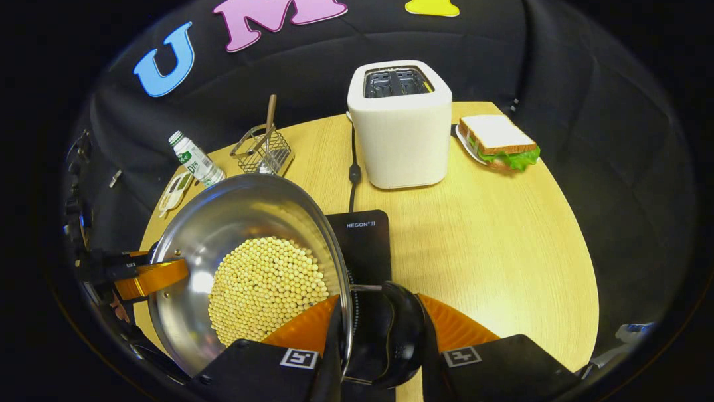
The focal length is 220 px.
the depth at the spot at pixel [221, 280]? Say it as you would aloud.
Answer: Twenty-one centimetres.
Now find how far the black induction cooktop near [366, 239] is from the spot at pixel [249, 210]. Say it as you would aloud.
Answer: Fourteen centimetres.
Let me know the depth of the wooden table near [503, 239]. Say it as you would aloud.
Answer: Twenty-four centimetres.
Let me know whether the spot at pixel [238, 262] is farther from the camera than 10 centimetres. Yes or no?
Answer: Yes.
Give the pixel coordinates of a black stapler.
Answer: Not in the image.
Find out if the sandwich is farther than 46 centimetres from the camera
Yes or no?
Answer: No.
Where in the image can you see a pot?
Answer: [217, 226]
